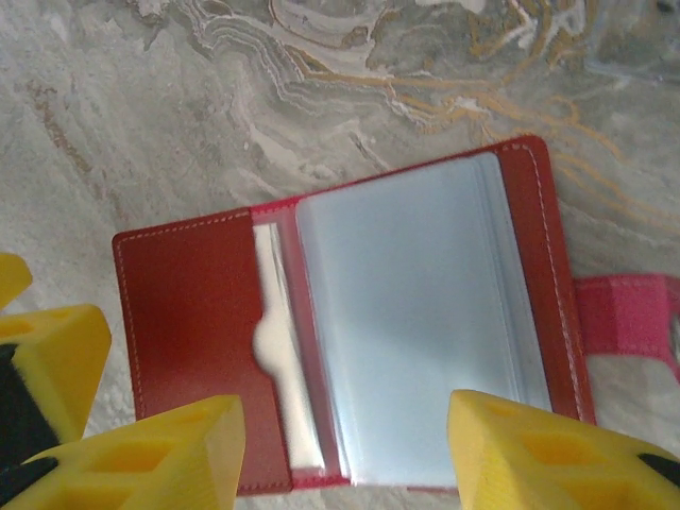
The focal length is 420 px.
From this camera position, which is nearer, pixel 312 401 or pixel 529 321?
pixel 529 321

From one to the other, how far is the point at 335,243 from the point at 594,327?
8.0 cm

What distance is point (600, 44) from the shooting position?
0.108 m

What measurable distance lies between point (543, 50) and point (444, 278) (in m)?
0.070

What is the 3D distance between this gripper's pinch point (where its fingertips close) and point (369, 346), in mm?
44

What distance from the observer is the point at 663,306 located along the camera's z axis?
0.105 meters

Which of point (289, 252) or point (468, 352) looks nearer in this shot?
point (468, 352)

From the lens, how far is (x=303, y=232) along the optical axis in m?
0.146

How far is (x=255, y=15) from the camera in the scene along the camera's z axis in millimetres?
156

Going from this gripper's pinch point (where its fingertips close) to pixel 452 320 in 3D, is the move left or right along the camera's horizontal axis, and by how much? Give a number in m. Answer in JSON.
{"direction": "right", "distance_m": 0.033}

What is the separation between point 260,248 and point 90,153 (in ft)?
0.394

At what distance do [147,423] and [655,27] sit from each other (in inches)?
5.77

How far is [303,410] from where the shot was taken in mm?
150

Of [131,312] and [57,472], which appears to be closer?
[57,472]

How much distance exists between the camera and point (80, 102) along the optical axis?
20.7cm

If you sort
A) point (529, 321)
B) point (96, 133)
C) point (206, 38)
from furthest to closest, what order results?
point (96, 133)
point (206, 38)
point (529, 321)

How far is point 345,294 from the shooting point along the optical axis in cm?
13.9

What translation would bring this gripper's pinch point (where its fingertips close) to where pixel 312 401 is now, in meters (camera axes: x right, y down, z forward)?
(-0.011, 0.017, 0.055)

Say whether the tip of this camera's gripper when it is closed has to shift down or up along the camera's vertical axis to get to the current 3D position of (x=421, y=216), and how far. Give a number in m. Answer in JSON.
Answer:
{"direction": "up", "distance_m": 0.048}

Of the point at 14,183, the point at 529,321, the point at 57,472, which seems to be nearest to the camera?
the point at 57,472

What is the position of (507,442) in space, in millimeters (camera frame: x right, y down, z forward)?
(27, 31, 67)

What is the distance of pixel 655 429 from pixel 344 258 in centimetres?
9.8

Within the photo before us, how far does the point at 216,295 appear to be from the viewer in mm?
155

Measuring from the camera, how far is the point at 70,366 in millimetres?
112

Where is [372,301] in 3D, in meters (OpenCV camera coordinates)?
(0.010, 0.015, 0.135)

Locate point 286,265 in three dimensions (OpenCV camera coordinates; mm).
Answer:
(-20, 3, 150)
